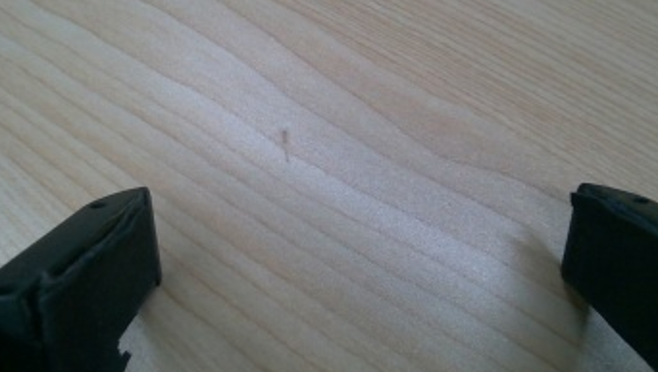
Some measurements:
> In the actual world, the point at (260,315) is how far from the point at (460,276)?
~5 cm
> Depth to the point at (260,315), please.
~9 cm
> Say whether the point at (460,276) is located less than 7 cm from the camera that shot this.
No
